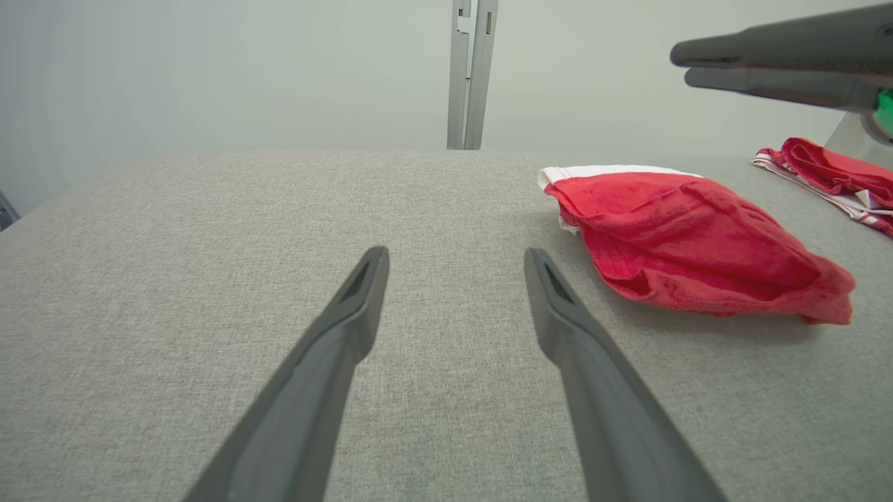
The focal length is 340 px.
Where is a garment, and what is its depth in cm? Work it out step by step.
Location: (693, 253)
Edges: (686, 310), (703, 178)
Apparent size = sqrt((703 - 686)^2 + (310 - 178)^2) = 133 px
Physical size ≈ 8.5 cm
Distance from the camera = focal length * physical size / apparent size = 340 * 8.5 / 133 = 21.7 cm
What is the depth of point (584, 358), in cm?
7.2
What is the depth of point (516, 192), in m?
0.338
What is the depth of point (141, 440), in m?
0.152
